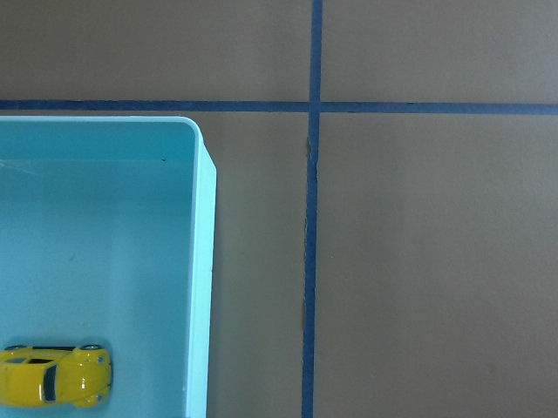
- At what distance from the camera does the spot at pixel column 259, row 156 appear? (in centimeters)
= 38
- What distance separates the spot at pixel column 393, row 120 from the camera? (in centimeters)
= 38
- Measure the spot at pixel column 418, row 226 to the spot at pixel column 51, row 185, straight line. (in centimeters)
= 34
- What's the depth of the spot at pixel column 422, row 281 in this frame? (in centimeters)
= 36
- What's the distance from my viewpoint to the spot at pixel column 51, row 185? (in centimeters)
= 38
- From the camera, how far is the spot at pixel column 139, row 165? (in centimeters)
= 38
